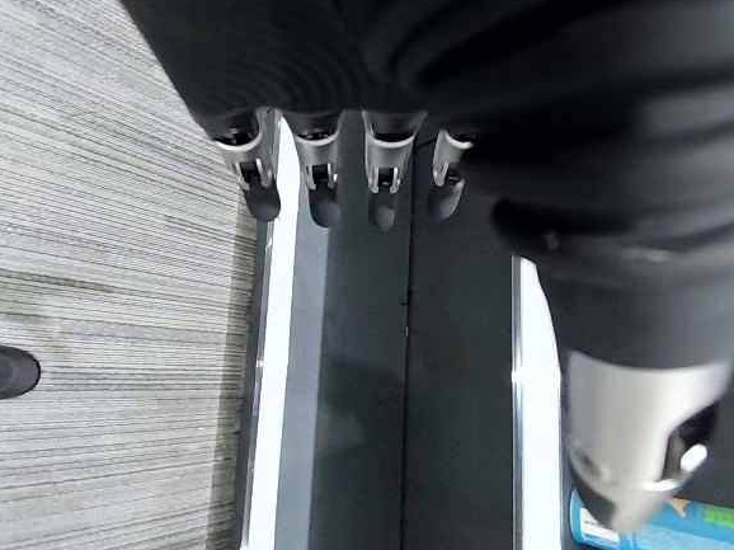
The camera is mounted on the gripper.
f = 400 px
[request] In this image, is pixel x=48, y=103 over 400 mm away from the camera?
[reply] Yes.
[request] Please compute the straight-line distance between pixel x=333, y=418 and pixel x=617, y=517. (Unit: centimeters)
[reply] About 63.9 cm.
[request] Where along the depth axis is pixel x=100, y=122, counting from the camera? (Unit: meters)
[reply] Somewhere near 0.632 m.
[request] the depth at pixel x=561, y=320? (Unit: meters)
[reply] Approximately 0.064 m.
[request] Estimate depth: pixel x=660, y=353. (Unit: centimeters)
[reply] The depth is 5.4 cm.
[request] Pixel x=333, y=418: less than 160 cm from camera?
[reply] Yes.
